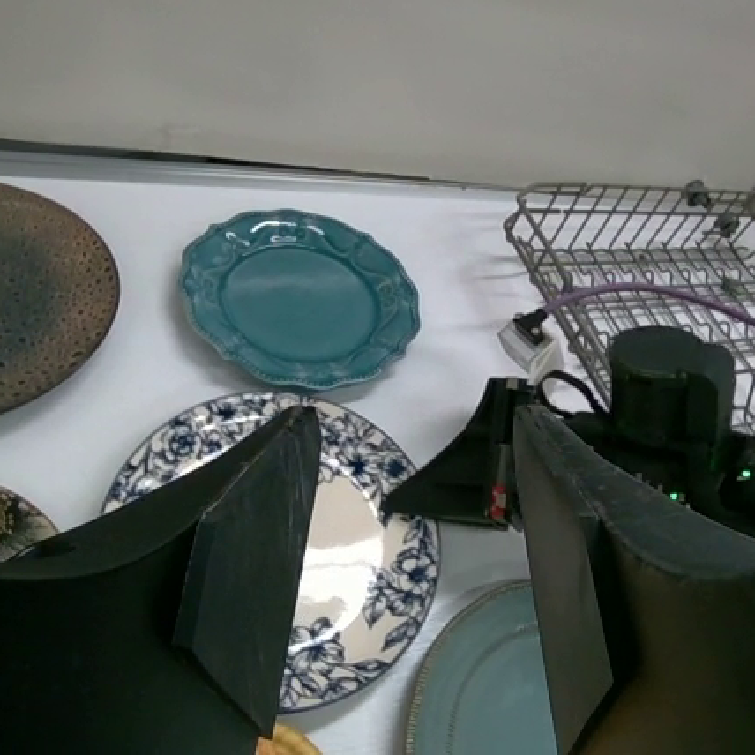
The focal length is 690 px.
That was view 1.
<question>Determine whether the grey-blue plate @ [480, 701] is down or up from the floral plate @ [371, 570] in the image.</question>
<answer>down</answer>
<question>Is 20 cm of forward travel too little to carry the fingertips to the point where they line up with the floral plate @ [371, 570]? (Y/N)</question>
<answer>N</answer>
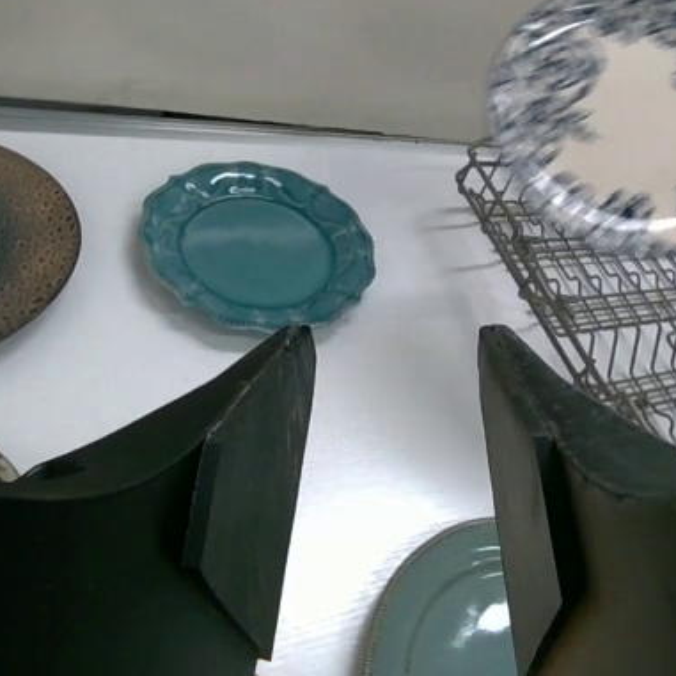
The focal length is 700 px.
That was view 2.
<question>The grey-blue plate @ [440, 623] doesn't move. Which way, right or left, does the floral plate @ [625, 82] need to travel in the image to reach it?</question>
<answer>left</answer>
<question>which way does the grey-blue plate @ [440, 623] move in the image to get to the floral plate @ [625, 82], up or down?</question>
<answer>up</answer>
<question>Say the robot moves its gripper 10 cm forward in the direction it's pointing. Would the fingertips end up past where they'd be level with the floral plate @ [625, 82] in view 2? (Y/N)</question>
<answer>N</answer>
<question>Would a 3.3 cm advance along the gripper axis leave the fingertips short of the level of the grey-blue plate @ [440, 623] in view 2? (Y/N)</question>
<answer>N</answer>
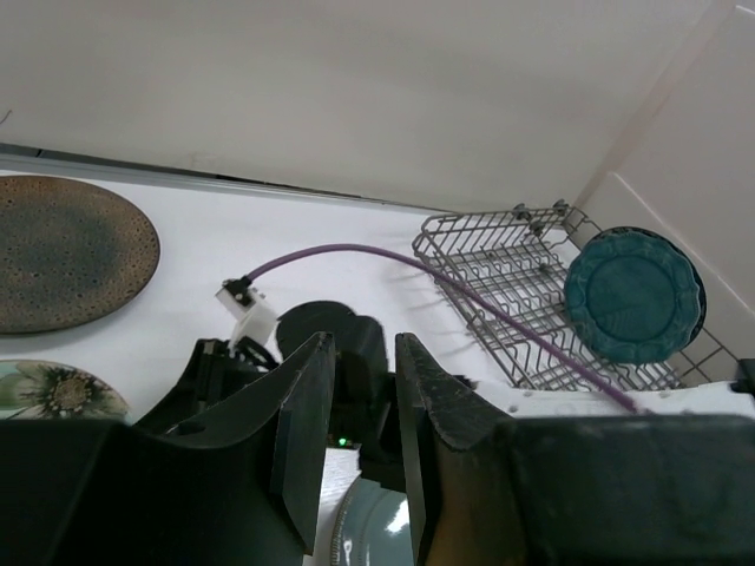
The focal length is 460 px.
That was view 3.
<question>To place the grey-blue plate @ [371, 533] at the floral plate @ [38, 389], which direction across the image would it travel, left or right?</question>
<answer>left</answer>
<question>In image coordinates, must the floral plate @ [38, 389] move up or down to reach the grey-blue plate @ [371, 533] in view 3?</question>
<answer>down</answer>
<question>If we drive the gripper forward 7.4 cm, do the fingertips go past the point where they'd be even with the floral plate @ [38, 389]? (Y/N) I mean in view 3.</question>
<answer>N</answer>
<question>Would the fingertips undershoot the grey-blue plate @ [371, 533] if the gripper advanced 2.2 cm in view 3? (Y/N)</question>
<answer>N</answer>
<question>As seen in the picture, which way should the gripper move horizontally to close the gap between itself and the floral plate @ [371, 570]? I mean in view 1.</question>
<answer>left</answer>
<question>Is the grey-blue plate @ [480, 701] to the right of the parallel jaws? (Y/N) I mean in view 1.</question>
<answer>Y</answer>
